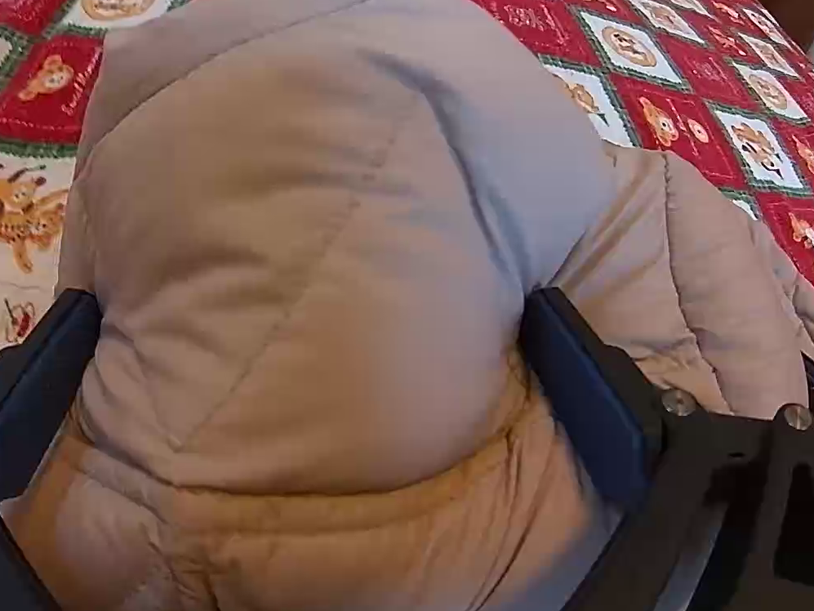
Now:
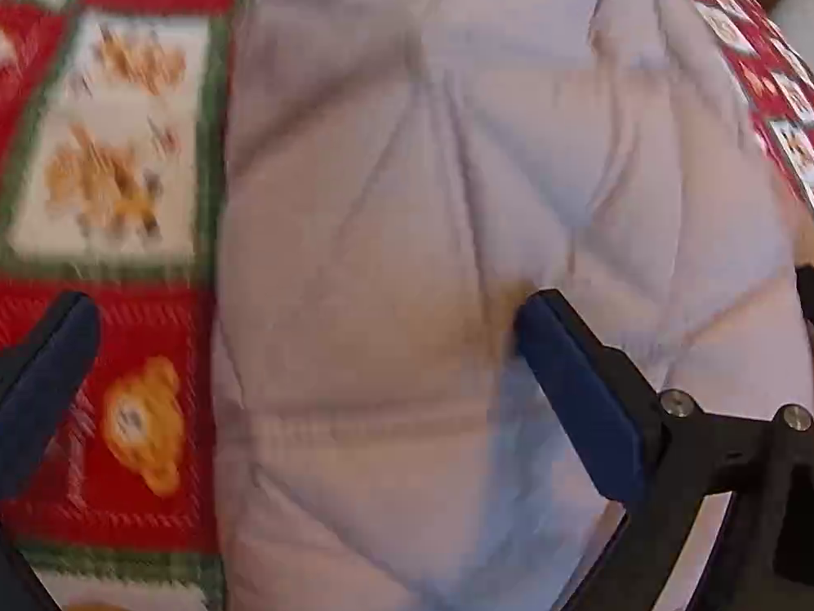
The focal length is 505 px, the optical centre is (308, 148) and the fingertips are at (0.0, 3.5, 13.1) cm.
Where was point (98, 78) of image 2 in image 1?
out of view
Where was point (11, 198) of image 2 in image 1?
out of view
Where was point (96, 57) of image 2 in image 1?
out of view
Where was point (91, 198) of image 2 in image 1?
out of view
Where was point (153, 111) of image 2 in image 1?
[13, 284]
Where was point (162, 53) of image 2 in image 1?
[42, 205]
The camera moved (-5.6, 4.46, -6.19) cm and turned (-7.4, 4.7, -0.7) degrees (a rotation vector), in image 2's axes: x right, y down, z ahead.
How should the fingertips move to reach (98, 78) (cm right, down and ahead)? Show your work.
Match in image 1: out of view, so can't triangulate
Estimated depth ≈ 22.8 cm
Right of the camera ≈ -10.2 cm
Down from the camera ≈ -3.4 cm
Offset = (right, down, depth) − fingertips = (-10.2, -3.4, 22.8) − (0.0, 3.5, 13.1) = (-10.2, -6.9, 9.7) cm
Between the fingers? no
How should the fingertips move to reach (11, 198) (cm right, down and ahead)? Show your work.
Match in image 1: out of view, so can't triangulate
Estimated depth ≈ 17.8 cm
Right of the camera ≈ -12.0 cm
Down from the camera ≈ 2.0 cm
Offset = (right, down, depth) − fingertips = (-12.0, 2.0, 17.8) − (0.0, 3.5, 13.1) = (-12.0, -1.5, 4.7) cm
Between the fingers? no
